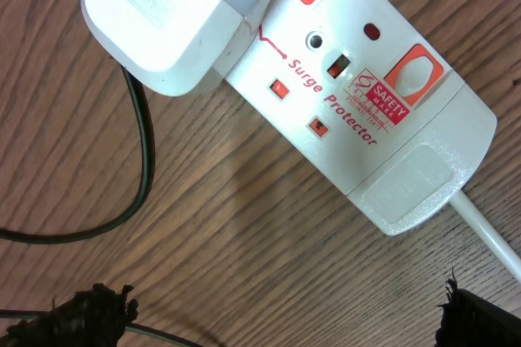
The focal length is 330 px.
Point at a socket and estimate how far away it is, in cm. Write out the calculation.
Pixel: (372, 113)
Edges: (306, 157), (422, 37)
Span in pixels = √((422 − 306)² + (157 − 37)²) = 167 px
Real span ≈ 6.4 cm
Distance from the camera = focal length × real span / span in pixels = 330 × 6.4 / 167 = 12.6 cm
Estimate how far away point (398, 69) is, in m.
0.13
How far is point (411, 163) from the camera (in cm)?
13.3
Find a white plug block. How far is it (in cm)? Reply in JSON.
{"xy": [171, 41], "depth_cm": 10.3}
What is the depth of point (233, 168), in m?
0.17
